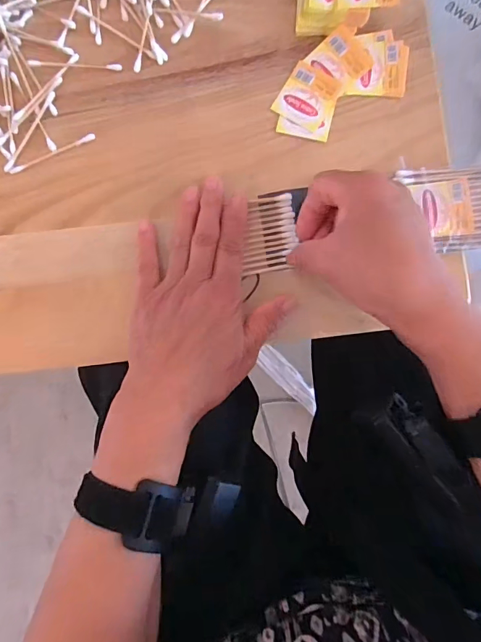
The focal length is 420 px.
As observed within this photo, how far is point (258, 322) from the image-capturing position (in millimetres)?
296

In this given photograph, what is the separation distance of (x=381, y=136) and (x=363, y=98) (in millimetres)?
32

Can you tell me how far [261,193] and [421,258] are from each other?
0.437ft

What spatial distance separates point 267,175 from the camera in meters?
0.315

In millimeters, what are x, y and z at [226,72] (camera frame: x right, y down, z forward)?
(-11, -193, 314)

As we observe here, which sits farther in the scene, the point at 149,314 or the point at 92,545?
the point at 149,314

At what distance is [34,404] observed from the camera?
84.6 centimetres

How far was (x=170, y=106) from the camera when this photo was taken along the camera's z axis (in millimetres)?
314

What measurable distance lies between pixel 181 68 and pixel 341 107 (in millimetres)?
127

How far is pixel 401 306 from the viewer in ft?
0.765

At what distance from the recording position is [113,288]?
311 millimetres

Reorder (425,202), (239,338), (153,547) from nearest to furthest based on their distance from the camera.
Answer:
(153,547) < (239,338) < (425,202)

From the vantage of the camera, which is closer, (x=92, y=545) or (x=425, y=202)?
(x=92, y=545)

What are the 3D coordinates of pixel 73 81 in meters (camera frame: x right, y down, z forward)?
(-0.129, -0.185, 0.307)

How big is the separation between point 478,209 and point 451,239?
0.091ft

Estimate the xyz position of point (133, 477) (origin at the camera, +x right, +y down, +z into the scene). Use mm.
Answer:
(-62, 89, 247)

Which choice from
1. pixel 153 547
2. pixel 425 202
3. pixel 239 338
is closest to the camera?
pixel 153 547

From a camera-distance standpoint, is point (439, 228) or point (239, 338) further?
point (439, 228)

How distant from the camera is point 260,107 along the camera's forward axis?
1.036 feet

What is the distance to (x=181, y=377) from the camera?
26.0cm

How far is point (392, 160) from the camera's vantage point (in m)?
0.317

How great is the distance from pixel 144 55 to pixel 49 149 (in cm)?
10.3

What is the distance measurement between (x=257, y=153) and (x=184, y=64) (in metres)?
0.090
